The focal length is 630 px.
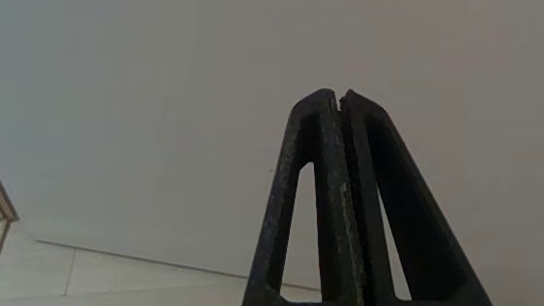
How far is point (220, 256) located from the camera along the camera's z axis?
37.16 inches

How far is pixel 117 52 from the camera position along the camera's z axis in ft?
2.386

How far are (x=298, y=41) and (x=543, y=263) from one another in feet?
1.369

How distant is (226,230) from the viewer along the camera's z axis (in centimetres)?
89.6

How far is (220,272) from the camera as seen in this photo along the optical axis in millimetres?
970

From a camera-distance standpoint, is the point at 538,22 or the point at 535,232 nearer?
the point at 538,22

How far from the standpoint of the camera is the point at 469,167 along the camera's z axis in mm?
704

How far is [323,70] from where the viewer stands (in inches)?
26.31

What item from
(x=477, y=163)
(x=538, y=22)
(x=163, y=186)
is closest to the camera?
(x=538, y=22)

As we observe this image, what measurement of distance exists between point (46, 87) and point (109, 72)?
0.102 metres

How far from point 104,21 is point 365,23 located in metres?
0.293

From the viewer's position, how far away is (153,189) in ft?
2.884

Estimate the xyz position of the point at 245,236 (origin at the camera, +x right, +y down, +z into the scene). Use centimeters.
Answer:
(-3.7, 11.6, 88.5)

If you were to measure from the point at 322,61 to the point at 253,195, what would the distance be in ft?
0.785

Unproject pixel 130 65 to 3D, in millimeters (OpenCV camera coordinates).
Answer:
(-165, -103, 733)

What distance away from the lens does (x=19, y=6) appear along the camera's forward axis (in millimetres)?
719

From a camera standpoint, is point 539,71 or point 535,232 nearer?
point 539,71

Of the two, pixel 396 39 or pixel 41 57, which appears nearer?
pixel 396 39

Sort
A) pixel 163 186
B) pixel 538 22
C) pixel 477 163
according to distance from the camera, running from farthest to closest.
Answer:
pixel 163 186, pixel 477 163, pixel 538 22

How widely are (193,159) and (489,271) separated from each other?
40.8 centimetres

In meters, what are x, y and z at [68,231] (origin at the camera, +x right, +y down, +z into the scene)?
(-0.325, 0.124, 1.009)

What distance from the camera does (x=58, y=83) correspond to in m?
0.786

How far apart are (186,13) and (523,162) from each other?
0.396m
